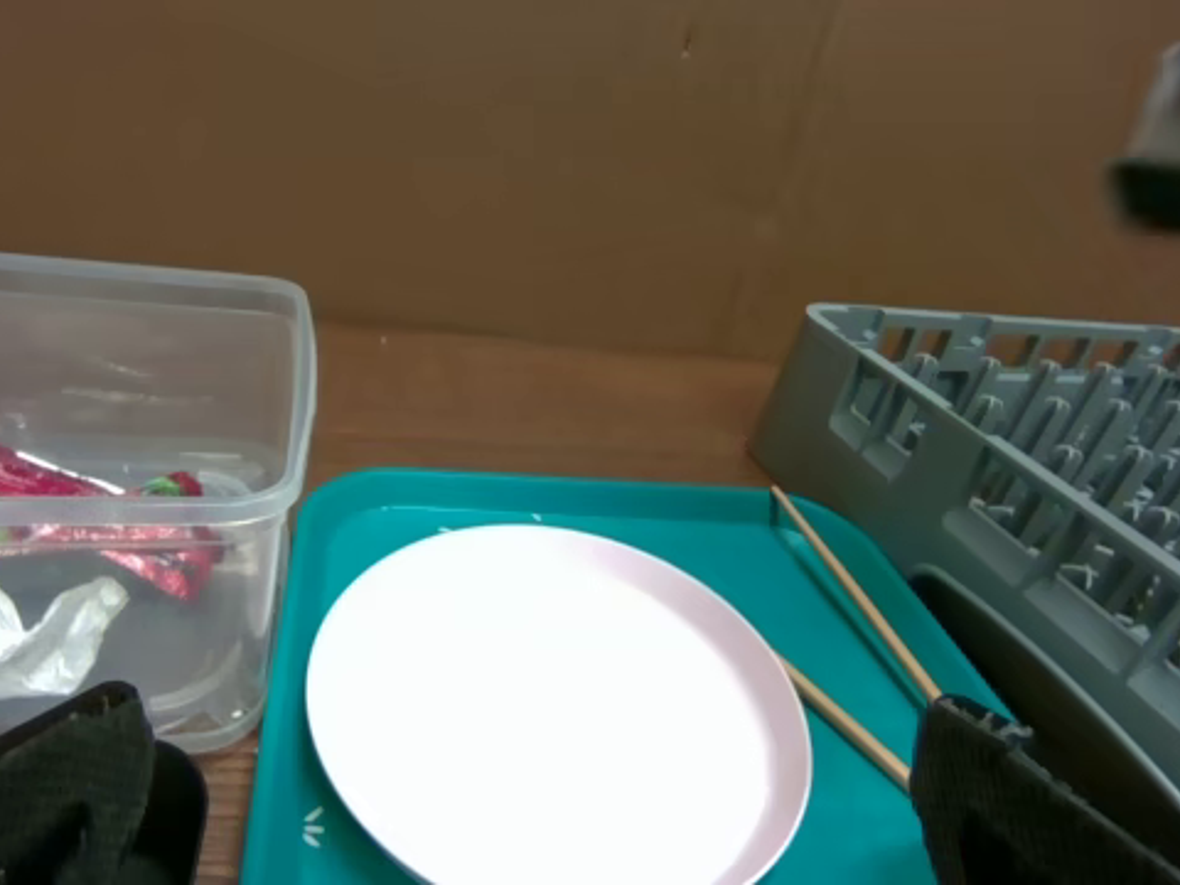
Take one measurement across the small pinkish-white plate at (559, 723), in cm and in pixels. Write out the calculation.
Physical size ≈ 18.3 cm
Opposite edges: (308, 705), (800, 705)
Apparent size = 800 - 308 = 492 px
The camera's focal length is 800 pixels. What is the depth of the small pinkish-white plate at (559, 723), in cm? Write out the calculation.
Distance = focal length * physical size / apparent size = 800 * 18.3 / 492 = 29.8 cm
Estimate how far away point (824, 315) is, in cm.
49.8
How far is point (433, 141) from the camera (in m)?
0.543
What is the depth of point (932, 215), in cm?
63.5
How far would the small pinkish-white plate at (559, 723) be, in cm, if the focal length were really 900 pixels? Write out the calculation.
Distance = focal length * physical size / apparent size = 900 * 18.3 / 492 = 33.5 cm
